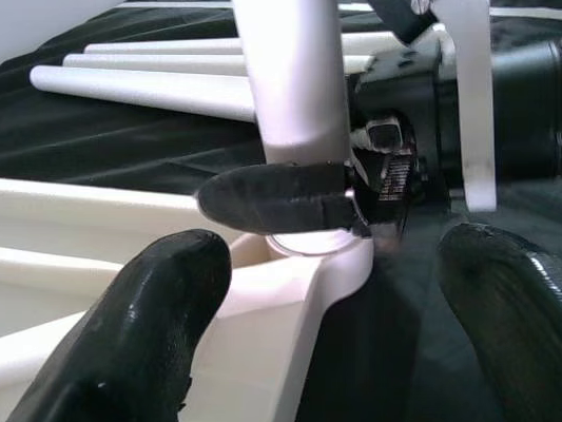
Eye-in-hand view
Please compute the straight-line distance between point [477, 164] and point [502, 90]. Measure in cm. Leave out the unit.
2
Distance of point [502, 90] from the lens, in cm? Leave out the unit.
12
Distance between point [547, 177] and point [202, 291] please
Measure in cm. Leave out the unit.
12
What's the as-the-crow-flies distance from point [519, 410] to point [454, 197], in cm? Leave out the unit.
9
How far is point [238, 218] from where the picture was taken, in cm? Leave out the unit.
16
